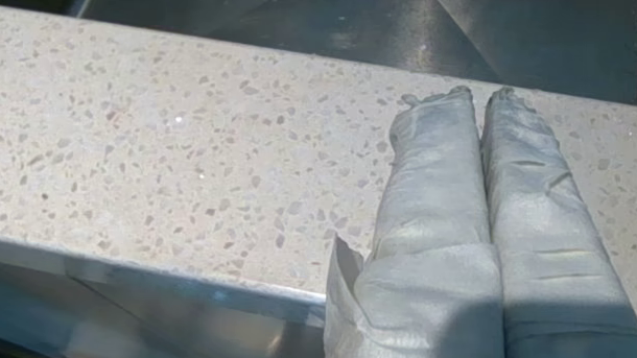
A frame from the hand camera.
Q: How far apart are the surface at x=42, y=43 and the surface at x=108, y=263 in real space, point to point?
(a) 2.8cm
(b) 10.3cm
(c) 5.4cm
(d) 19.9cm
A: (b) 10.3cm
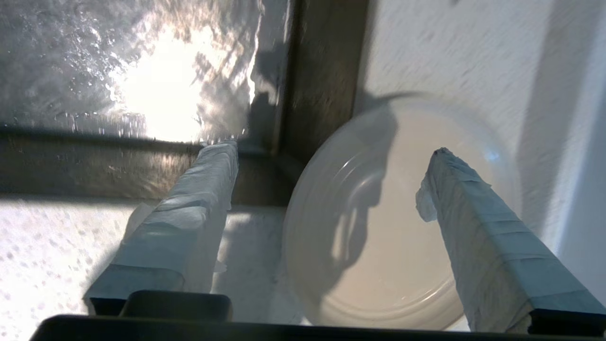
Q: How far apart are the surface at x=72, y=307 and the cream-white plate at x=388, y=264 in real space, point to point?
(a) 79.9cm
(b) 12.6cm
(c) 23.3cm
(d) 43.1cm
A: (c) 23.3cm
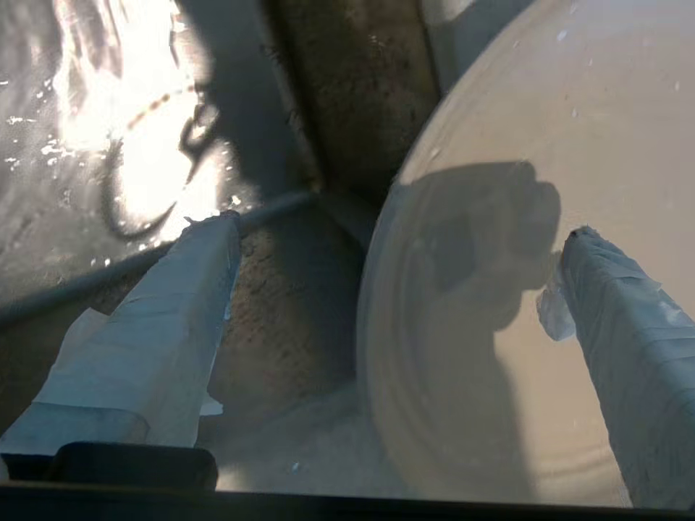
Q: How far apart are the surface at x=526, y=421 and the surface at x=503, y=442 in real space, point to point?
A: 1.2cm.
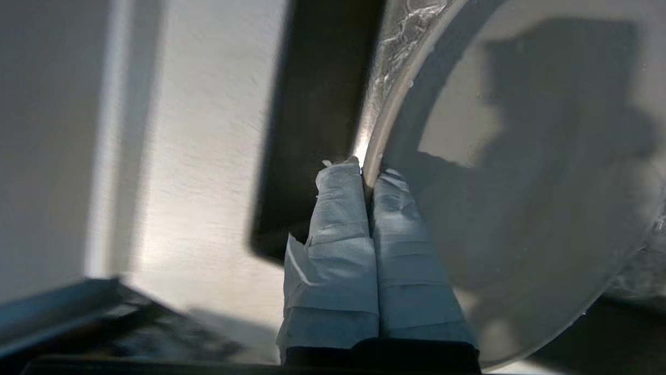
Q: How far apart are the surface at x=150, y=156 and the surface at x=244, y=69 in real space, point to point?
(a) 9.9cm
(b) 15.4cm
A: (b) 15.4cm
